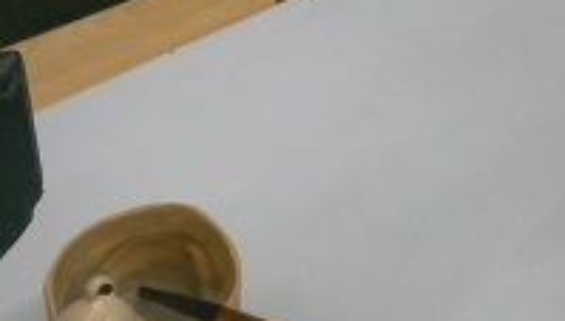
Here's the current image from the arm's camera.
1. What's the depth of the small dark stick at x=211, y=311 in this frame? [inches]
About 9.6 inches from the camera.
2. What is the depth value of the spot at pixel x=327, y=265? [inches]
Close to 13.8 inches.
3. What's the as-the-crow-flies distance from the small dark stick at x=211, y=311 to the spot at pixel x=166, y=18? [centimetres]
Close to 33.3 centimetres.
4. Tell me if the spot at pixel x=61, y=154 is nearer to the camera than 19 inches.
yes
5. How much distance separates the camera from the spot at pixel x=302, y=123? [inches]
The depth is 16.6 inches.
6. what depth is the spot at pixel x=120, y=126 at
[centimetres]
Estimated at 40.7 centimetres.
